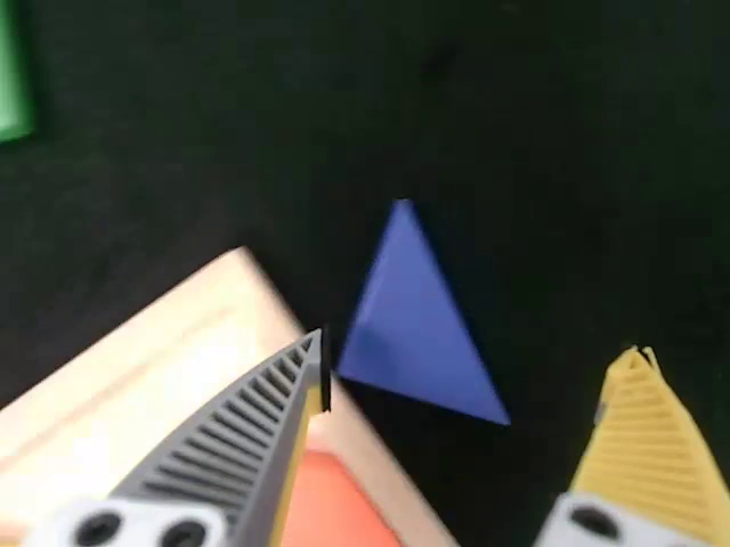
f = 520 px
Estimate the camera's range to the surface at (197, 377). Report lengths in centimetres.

About 13.2 centimetres.

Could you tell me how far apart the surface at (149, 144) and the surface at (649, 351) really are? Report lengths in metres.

The distance is about 0.139 metres.

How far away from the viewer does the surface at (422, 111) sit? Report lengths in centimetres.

I'd say 13.0 centimetres.

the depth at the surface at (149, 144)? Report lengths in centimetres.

Close to 12.6 centimetres.

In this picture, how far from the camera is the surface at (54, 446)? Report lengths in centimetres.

I'd estimate 13.1 centimetres.

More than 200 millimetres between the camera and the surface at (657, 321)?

no

